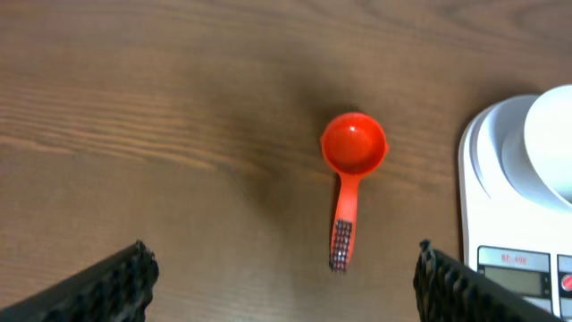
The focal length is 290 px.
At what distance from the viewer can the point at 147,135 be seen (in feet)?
1.06

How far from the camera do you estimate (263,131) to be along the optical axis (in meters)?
0.33

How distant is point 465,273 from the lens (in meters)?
0.08

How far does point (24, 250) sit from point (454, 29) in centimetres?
54.8

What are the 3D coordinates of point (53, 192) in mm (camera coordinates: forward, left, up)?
(304, 249, -33)

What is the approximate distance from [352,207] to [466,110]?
18.7 centimetres

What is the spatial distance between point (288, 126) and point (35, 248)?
0.28m

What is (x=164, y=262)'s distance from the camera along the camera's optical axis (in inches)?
11.11

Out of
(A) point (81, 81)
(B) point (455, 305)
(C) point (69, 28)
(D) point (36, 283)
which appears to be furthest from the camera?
(C) point (69, 28)

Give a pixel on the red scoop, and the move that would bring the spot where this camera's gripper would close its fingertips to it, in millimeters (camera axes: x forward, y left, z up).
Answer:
[348,197], offset (187, -59, -1)

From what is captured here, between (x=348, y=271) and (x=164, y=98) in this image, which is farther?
(x=164, y=98)

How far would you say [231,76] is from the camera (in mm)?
348

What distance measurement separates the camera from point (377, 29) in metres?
0.37

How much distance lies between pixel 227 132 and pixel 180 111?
63 mm

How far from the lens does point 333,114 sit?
0.33 meters

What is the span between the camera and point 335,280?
0.912 feet

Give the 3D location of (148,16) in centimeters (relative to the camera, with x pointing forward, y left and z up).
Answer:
(37.7, 18.3, 19.0)

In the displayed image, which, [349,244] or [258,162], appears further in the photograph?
[258,162]
